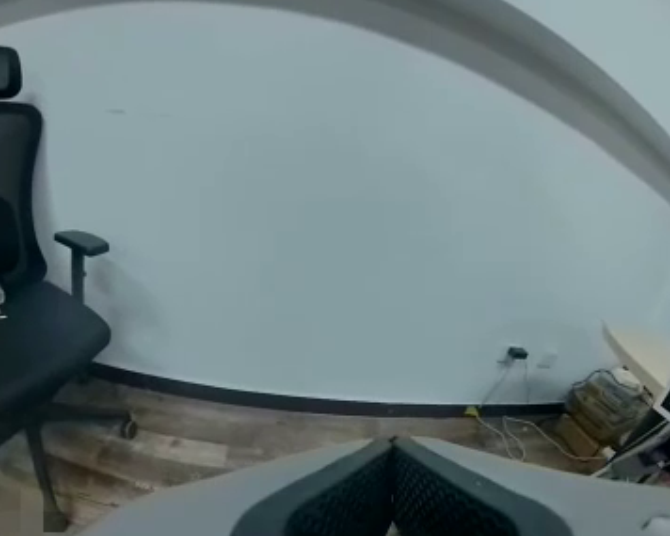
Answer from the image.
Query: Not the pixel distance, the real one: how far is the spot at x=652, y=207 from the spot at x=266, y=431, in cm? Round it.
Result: ~194 cm
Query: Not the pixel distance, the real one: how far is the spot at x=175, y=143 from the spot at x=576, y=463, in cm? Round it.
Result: ~205 cm
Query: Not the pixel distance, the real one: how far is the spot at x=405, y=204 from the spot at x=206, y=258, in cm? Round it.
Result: ~63 cm
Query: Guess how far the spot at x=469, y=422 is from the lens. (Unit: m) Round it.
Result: Around 1.13 m.
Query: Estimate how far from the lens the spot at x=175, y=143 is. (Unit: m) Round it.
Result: The spot at x=175, y=143 sits about 0.77 m away.
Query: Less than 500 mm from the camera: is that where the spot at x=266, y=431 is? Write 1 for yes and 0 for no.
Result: 0
